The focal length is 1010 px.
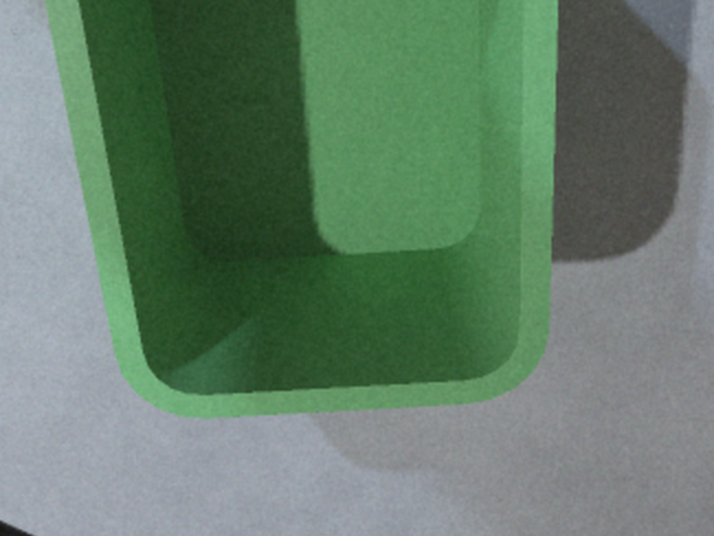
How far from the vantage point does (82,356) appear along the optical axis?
1.086ft

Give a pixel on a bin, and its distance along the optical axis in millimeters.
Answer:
[315, 124], 293 millimeters

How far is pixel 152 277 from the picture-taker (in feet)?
0.845

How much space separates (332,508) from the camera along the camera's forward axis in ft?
1.186

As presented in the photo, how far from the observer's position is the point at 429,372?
0.251m

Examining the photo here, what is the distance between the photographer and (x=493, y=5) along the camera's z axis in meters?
0.250

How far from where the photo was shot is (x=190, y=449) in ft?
1.144

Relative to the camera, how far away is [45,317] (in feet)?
1.063

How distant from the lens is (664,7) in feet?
0.928
